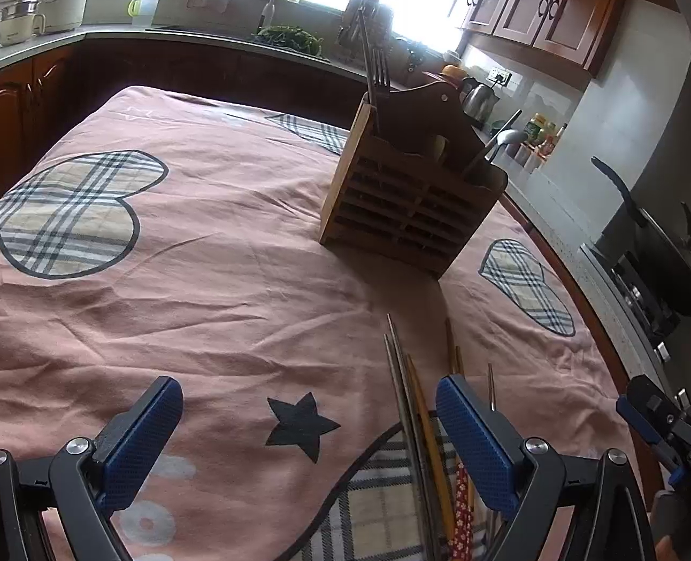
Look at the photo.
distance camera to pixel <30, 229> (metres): 0.173
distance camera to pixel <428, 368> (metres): 0.250
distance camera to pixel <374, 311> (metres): 0.273
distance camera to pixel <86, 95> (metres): 0.910
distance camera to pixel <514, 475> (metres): 0.065
